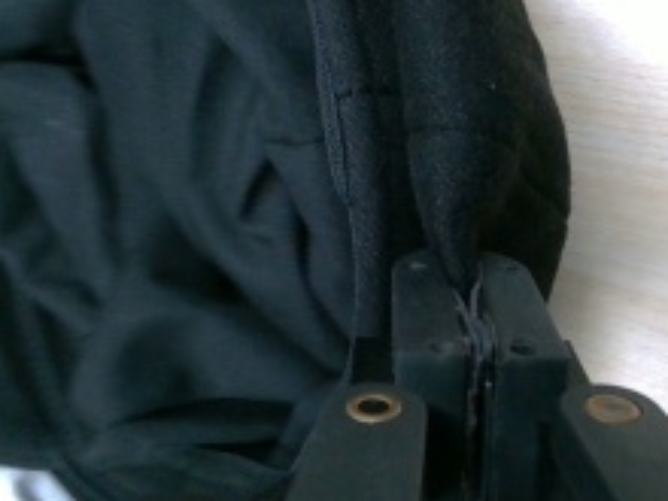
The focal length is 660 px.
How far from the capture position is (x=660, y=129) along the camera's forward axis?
0.16m

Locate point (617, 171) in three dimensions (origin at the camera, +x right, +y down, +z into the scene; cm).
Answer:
(7.3, -2.0, 16.4)

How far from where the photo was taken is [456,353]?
0.264 feet

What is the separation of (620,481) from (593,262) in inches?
4.68

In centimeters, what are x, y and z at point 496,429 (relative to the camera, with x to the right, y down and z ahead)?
(2.0, 2.2, 8.0)

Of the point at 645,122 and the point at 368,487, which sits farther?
the point at 645,122

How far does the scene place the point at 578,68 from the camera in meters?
0.17

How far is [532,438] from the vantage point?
7.9 centimetres

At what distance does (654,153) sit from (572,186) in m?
0.02

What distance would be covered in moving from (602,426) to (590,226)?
4.40 inches

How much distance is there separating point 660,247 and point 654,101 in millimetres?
36

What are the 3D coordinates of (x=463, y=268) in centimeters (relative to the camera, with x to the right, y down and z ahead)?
(2.1, 0.3, 10.5)

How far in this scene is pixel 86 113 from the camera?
23.6cm

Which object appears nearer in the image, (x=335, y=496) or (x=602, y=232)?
(x=335, y=496)

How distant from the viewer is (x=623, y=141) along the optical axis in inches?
6.39

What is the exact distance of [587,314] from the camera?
170 millimetres

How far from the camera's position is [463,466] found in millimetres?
83

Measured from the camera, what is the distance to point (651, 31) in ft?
0.52

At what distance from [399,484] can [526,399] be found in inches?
0.98
